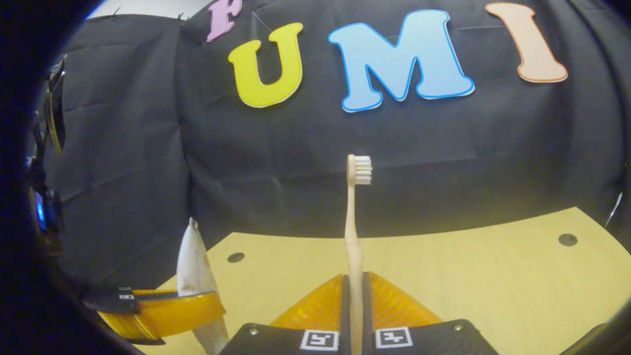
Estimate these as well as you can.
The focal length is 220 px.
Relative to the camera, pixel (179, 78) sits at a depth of 35.8 inches.
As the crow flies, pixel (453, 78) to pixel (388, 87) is 7.2 inches.
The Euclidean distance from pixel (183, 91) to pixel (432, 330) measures 49.0 inches.
